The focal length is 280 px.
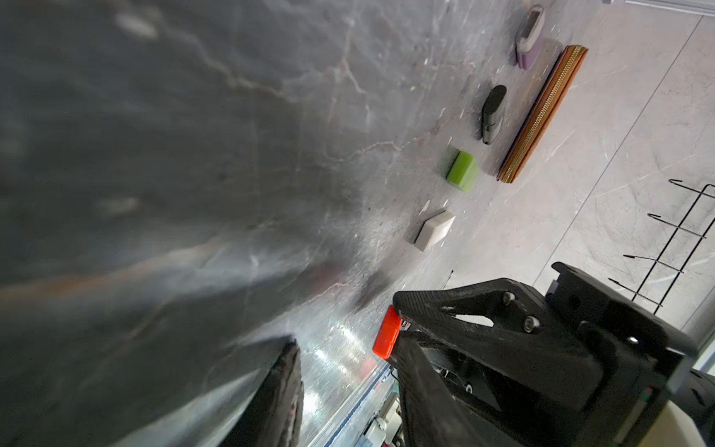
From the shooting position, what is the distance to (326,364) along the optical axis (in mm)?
146

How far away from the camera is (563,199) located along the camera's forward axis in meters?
0.691

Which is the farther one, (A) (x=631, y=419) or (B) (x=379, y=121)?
(A) (x=631, y=419)

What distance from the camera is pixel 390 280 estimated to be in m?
0.175

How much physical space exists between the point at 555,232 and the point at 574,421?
708 millimetres

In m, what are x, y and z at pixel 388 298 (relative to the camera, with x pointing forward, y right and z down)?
(0.198, 0.022, 0.048)

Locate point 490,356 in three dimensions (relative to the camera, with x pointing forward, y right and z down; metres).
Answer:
(0.121, 0.055, 0.052)

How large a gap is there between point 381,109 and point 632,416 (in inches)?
5.84

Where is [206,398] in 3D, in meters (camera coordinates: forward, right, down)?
(0.069, -0.036, 0.039)

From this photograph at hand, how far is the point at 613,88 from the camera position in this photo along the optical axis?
25.01 inches

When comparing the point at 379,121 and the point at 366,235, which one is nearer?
the point at 379,121

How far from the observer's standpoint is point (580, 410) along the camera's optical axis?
118 mm

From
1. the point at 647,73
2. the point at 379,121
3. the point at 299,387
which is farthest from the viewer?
the point at 647,73

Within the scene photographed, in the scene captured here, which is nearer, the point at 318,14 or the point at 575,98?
the point at 318,14

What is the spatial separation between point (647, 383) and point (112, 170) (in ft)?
0.562

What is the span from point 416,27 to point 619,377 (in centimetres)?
13.8

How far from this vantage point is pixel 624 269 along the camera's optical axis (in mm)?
640

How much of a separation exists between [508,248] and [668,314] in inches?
12.15

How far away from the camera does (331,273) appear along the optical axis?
9.4 centimetres

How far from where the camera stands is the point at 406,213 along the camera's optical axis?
132mm

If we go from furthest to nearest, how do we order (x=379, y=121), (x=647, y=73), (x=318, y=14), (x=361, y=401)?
(x=647, y=73)
(x=361, y=401)
(x=379, y=121)
(x=318, y=14)

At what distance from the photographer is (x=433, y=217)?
187 mm

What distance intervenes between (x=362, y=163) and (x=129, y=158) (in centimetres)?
5.2
